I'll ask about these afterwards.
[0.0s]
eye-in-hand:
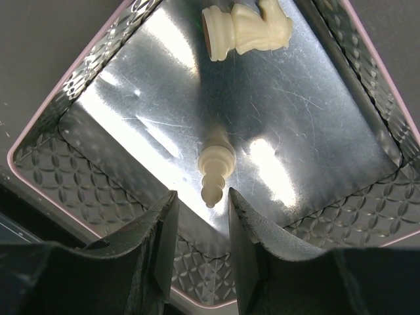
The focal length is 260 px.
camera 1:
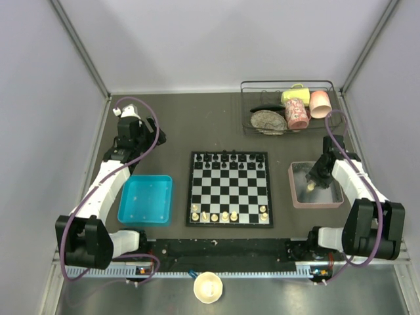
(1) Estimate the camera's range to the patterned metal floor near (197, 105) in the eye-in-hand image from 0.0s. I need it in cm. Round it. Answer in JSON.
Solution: {"value_cm": 16}
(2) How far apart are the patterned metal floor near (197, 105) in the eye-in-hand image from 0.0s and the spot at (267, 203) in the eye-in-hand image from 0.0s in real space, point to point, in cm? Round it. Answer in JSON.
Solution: {"value_cm": 9}
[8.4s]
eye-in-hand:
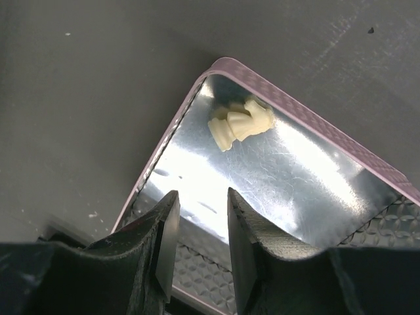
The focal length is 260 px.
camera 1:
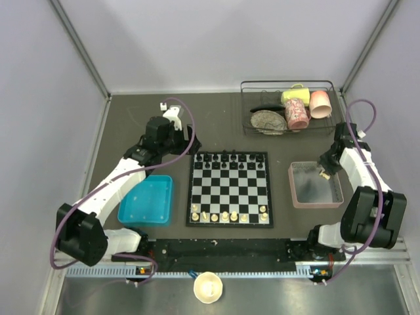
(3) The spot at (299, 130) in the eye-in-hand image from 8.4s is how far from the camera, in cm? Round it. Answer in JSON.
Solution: {"value_cm": 18}
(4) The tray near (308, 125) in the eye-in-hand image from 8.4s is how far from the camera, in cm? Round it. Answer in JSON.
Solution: {"value_cm": 13}
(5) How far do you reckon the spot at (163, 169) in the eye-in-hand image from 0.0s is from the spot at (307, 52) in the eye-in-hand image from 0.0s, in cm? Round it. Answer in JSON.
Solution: {"value_cm": 12}
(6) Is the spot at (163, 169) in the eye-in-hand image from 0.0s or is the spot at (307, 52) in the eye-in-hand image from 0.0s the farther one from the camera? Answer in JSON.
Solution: {"value": "spot at (163, 169) in the eye-in-hand image from 0.0s"}
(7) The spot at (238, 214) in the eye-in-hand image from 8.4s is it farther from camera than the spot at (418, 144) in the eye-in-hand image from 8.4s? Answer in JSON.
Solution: {"value": false}
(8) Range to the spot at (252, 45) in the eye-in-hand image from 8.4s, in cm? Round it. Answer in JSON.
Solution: {"value_cm": 17}
